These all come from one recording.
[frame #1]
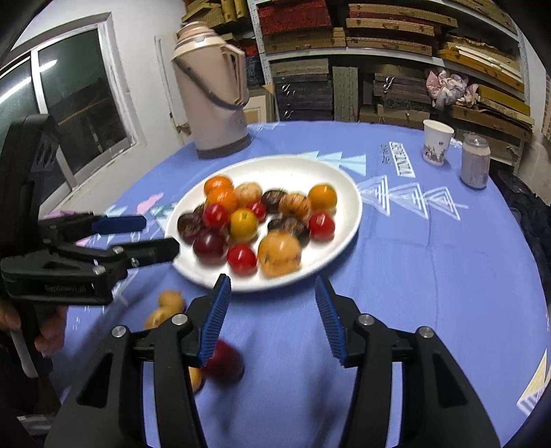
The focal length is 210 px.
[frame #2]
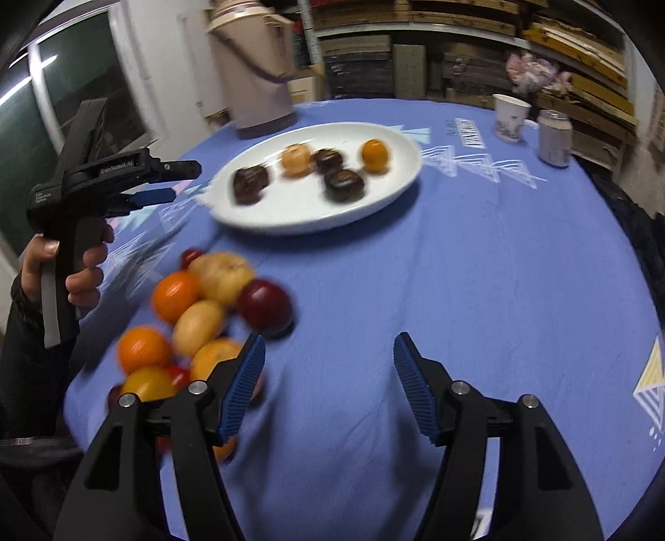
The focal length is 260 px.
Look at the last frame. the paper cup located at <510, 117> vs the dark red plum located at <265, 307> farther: The paper cup
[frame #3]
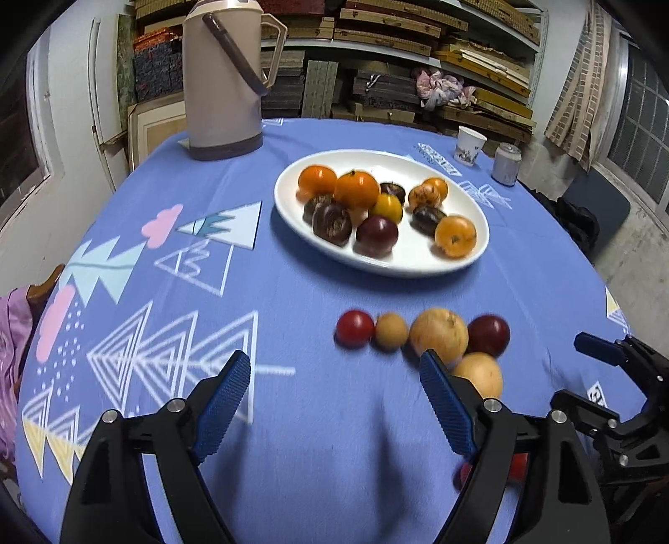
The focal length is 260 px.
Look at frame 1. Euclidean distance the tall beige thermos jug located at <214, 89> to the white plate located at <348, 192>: 38.9 cm
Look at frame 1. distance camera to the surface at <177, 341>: 6.2 cm
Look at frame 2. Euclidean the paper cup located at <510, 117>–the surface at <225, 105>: 171.1 cm
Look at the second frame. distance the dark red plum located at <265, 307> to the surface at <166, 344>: 8.4 cm
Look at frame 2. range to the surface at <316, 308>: 18.6 cm
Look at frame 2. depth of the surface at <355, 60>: 102.8 cm
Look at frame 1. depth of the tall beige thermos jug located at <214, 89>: 40.4 cm
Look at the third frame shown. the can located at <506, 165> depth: 43.6 cm
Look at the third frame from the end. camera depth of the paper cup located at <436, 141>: 30.3 cm
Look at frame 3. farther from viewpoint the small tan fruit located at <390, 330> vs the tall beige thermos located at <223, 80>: The tall beige thermos
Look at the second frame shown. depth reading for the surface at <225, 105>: 136.0 cm
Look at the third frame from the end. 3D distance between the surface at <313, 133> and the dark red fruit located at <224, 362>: 54.6 cm
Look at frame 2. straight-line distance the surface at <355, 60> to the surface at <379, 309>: 146.9 cm
